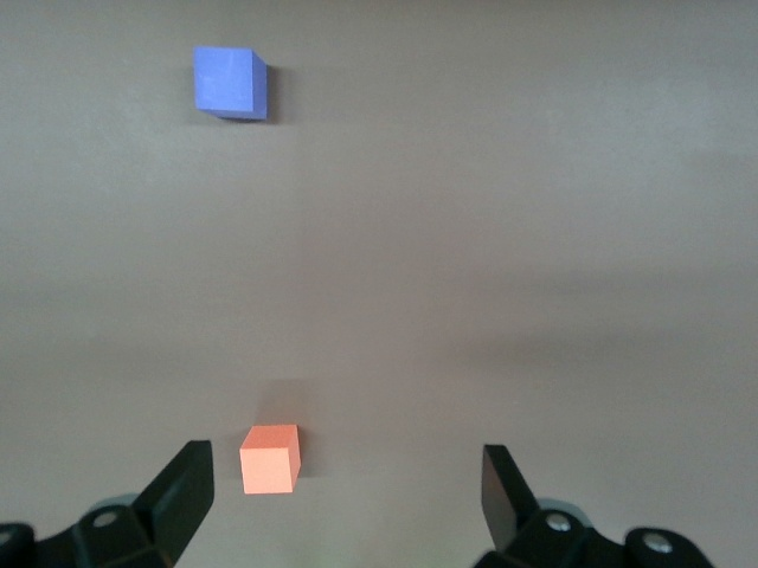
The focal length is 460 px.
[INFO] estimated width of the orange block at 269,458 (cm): 7.9
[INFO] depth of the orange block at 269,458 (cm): 56.2
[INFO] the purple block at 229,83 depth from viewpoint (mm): 466
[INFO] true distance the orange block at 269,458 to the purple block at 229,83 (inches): 17.0
